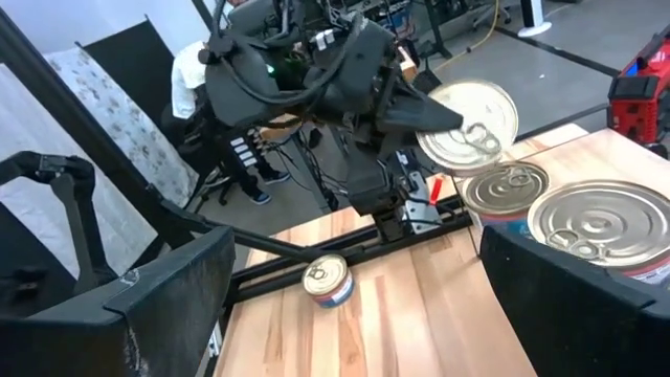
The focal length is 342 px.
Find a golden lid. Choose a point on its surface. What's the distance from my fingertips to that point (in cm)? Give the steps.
Where the fingertips would meet: pixel (365, 243), depth ≈ 10.9 cm
Golden lid: pixel (473, 125), depth ≈ 30.3 cm
Ahead = object depth - fingertip depth = 30.3 - 10.9 = 19.4 cm
Right of the fingertips ≈ 11.5 cm
Down from the fingertips ≈ -7.2 cm
Straight-line distance = √(ahead² + right² + down²) = √(19.4² + 11.5² + (-7.2)²) = 23.7 cm
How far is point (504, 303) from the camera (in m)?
0.096
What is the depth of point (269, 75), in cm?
28.0
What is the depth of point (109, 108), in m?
3.060
